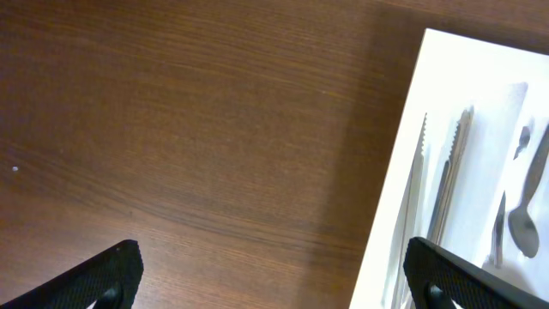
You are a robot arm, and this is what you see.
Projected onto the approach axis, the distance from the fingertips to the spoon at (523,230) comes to 139 mm.
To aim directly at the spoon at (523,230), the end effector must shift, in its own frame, down.
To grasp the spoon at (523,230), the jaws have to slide right.
